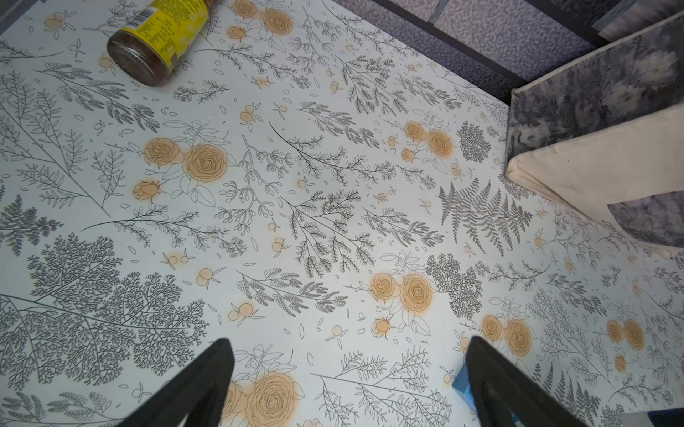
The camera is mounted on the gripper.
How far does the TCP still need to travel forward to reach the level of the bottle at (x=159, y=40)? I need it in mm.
202 mm
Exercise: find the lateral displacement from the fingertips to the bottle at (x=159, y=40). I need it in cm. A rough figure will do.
left by 17 cm
